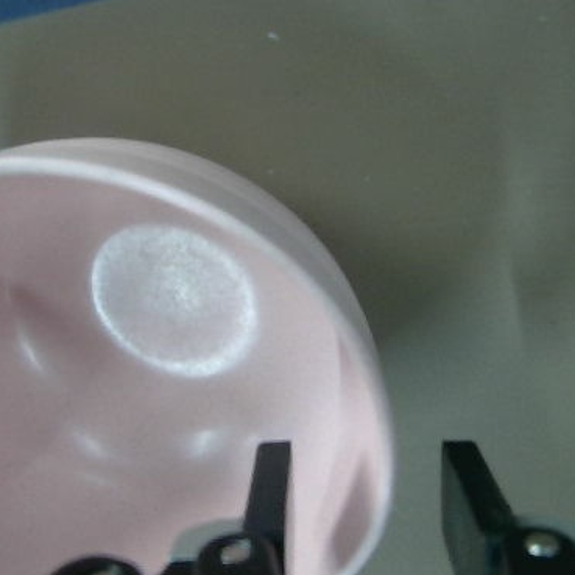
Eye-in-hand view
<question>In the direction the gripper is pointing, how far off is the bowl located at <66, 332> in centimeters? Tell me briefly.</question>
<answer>4.1 cm.</answer>
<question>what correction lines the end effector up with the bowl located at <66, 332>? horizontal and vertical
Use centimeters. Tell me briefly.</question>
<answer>8.1 cm to the left and 2.4 cm up.</answer>
